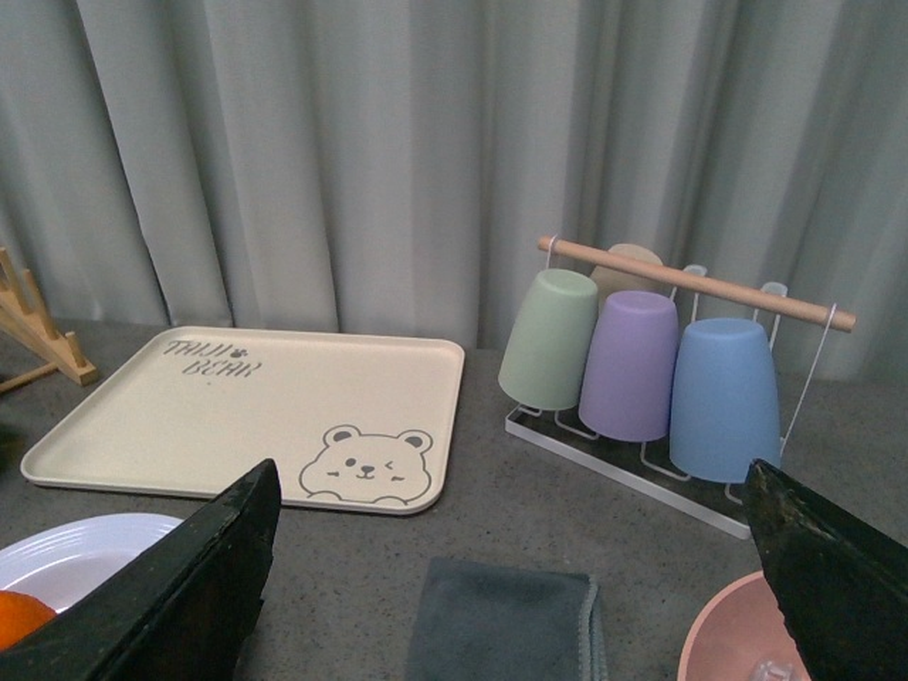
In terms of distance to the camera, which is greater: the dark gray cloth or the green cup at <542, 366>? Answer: The green cup.
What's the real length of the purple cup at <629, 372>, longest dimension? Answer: 4.7 inches.
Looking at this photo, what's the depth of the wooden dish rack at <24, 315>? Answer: 24.6 inches.
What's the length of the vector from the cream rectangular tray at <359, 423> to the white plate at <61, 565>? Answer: 10.2 inches.
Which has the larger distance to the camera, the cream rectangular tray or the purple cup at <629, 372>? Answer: The cream rectangular tray.
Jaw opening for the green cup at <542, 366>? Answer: 2.5 inches.
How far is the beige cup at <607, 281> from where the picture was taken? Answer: 19.6 inches.
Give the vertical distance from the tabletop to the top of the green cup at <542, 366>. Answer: 6.5 inches.
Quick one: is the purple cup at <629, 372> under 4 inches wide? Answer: Yep.
